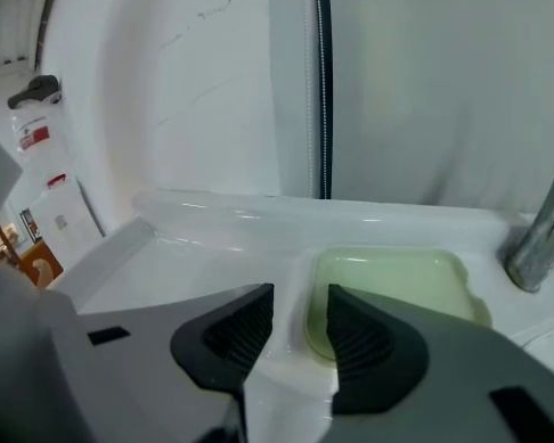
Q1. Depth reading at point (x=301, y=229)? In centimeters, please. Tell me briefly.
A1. The distance between the lens and point (x=301, y=229) is 16 centimetres.

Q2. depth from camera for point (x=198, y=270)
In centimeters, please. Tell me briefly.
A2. In camera coordinates, point (x=198, y=270) has a depth of 18 centimetres.

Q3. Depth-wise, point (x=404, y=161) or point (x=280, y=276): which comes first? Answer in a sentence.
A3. Point (x=404, y=161) and point (x=280, y=276) differ in depth, and the closer of them is point (x=280, y=276).

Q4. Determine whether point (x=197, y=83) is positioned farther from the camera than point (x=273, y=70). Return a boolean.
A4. True

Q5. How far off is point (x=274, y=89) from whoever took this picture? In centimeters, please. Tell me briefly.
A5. By my estimate, point (x=274, y=89) is 12 centimetres from the camera.

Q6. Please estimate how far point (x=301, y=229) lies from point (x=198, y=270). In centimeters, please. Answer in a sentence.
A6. Point (x=198, y=270) lies at a distance from point (x=301, y=229) of about 12 centimetres.

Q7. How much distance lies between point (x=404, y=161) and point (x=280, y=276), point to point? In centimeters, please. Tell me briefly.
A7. Straight-line distance, point (x=404, y=161) to point (x=280, y=276): 26 centimetres.

